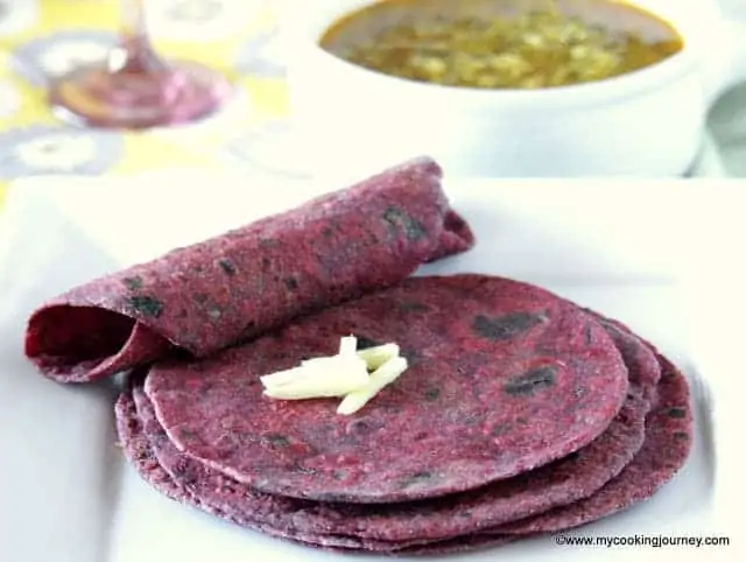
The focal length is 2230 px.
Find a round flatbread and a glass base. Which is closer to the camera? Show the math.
Round flatbread: pixel (421, 422), depth ~ 65.8 cm
Glass base: pixel (140, 97), depth ~ 92.6 cm
Compare the depths: 65.8 < 92.6
Closer: round flatbread
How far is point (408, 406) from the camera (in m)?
0.666
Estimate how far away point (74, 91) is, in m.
0.931
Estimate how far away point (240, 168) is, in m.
0.878
